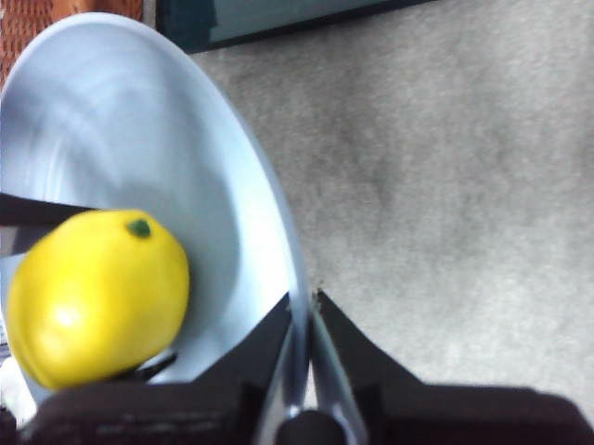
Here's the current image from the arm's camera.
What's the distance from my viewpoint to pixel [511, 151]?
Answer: 17.9 cm.
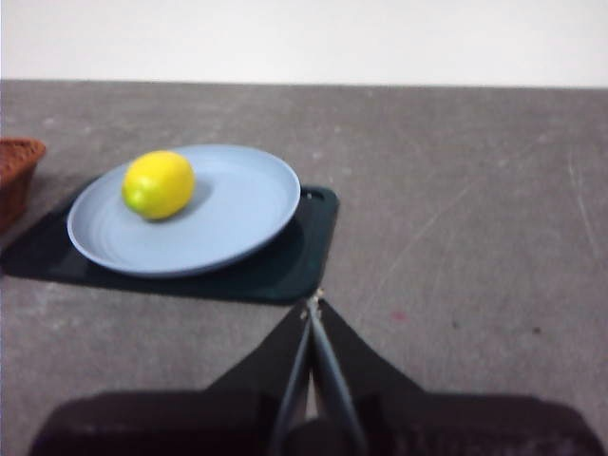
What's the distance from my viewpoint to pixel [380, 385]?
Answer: 8.1 cm.
